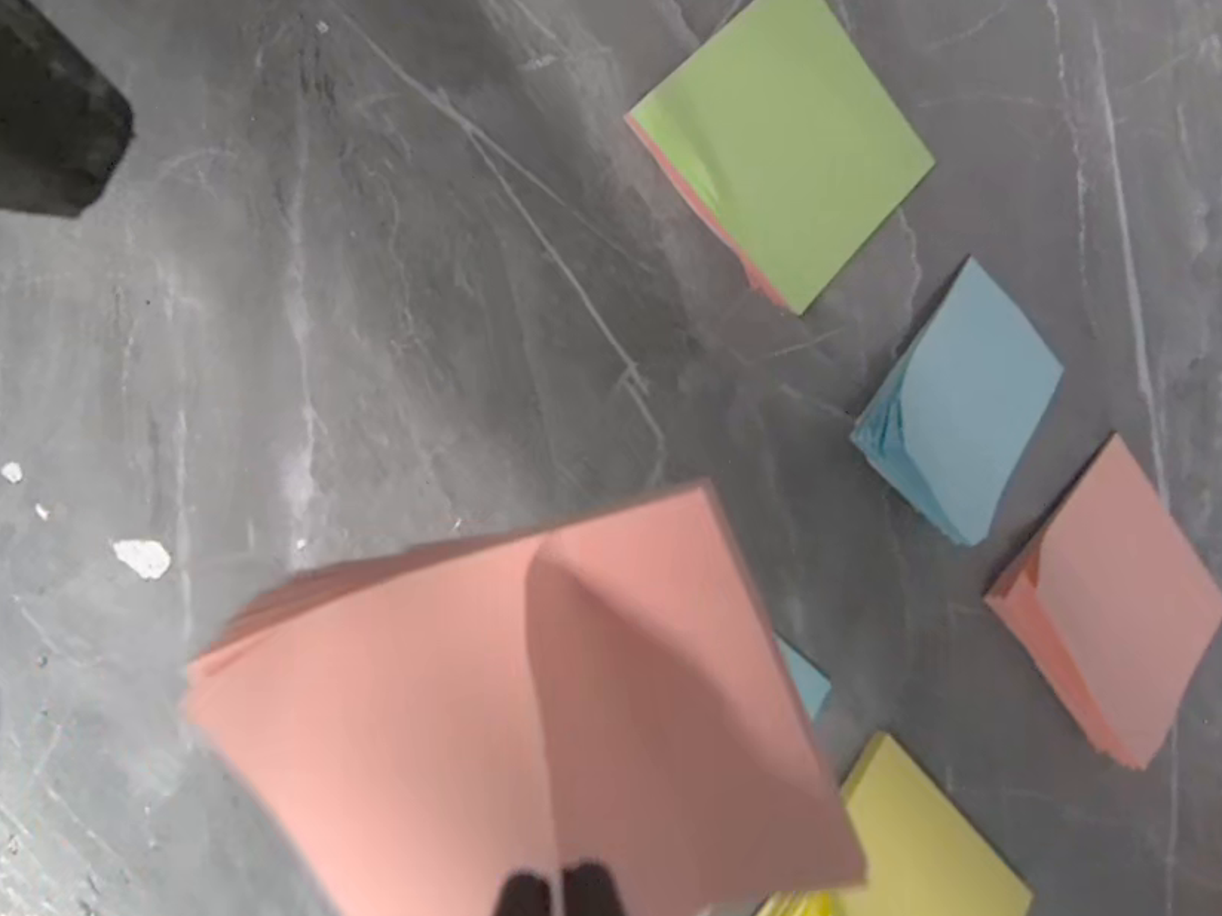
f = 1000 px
the pale green page aperture needed	7.5 cm
the pale green page camera distance	30.5 cm
